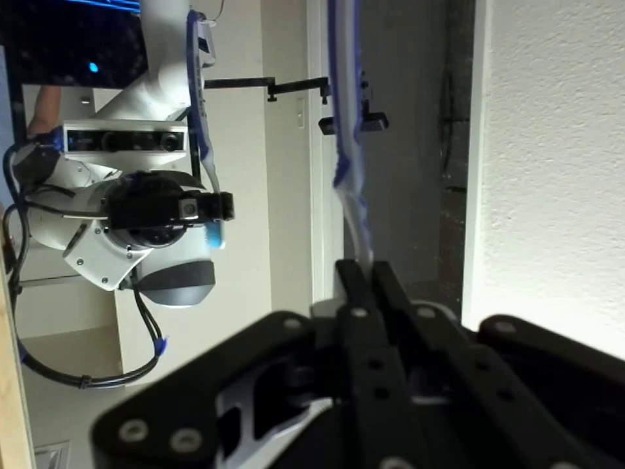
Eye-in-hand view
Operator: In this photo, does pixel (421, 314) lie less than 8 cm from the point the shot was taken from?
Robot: no
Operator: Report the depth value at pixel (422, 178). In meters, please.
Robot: 2.366 m or so.
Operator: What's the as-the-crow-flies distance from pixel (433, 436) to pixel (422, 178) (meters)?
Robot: Around 2.356 m.
